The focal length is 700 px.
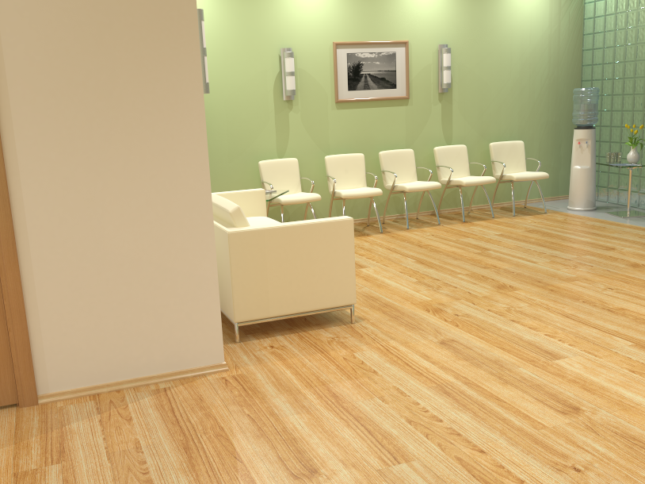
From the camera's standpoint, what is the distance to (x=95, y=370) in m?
3.81

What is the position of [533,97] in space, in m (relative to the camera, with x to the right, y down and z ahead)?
(2.81, -1.92, 9.51)

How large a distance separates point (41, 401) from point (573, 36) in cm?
843

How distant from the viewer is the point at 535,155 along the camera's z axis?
9674mm

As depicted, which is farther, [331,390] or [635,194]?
[635,194]

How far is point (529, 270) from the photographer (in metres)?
6.10

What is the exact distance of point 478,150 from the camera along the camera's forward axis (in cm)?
933

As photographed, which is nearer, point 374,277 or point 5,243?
point 5,243

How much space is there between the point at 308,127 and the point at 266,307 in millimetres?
4196

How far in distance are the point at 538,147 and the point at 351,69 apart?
2.96m

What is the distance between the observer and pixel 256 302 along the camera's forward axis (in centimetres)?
456

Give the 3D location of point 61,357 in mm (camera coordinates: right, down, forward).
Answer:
(-1406, 621, 3731)

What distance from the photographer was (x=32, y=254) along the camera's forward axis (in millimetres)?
3589

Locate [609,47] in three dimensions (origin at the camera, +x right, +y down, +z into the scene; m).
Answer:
(3.68, -2.49, 9.19)

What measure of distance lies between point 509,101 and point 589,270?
13.0 ft

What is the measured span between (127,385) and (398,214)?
566cm

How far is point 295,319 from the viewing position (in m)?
5.01

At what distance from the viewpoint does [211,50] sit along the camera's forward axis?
7.81 metres

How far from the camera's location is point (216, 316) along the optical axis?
402 cm

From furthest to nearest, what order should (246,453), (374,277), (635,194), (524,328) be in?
(635,194)
(374,277)
(524,328)
(246,453)

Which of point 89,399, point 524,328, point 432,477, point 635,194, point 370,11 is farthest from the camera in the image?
point 635,194

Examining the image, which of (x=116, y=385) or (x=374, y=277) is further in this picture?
(x=374, y=277)

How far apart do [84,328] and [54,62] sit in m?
1.39
